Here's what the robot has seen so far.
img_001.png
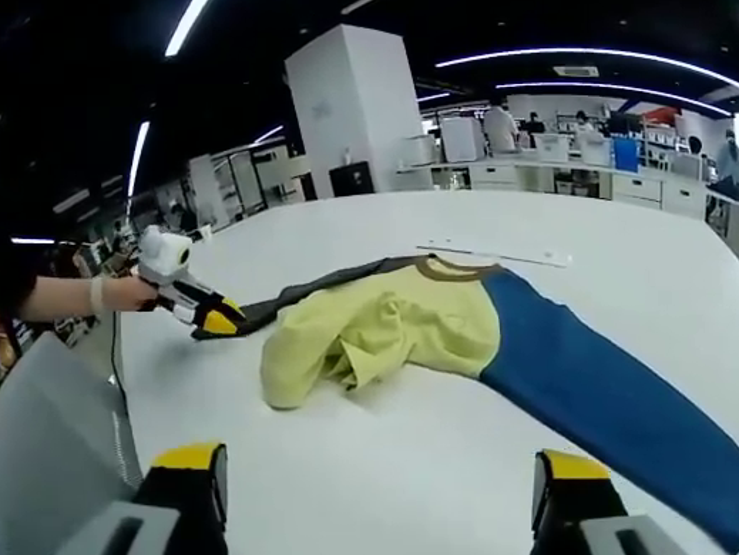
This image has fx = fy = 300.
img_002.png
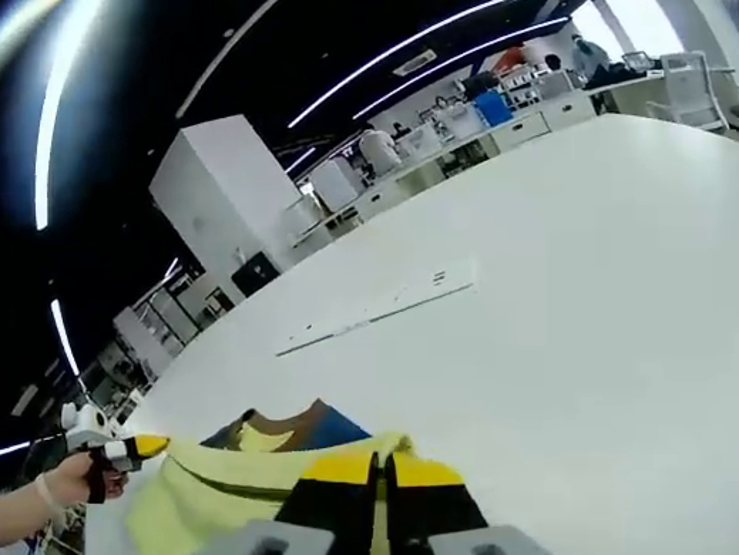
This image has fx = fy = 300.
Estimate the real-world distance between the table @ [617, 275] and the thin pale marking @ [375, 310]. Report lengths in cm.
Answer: 26.0 cm
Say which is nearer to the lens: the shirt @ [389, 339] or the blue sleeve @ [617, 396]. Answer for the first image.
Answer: the blue sleeve
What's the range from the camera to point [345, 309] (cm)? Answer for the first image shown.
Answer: 31.1 cm
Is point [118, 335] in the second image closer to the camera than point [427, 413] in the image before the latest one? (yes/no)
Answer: no
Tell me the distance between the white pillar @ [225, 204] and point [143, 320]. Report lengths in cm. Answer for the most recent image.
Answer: 388.0 cm
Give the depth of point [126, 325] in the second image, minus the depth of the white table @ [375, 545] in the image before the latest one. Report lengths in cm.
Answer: 413.5 cm
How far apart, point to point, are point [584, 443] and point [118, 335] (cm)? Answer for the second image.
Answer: 633.9 cm
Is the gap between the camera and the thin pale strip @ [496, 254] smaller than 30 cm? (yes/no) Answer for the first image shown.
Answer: no
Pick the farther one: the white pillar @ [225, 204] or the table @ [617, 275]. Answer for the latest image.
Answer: the white pillar
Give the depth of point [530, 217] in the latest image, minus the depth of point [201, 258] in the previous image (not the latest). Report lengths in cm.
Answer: -76.5 cm
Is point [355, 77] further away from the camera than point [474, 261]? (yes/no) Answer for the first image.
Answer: yes
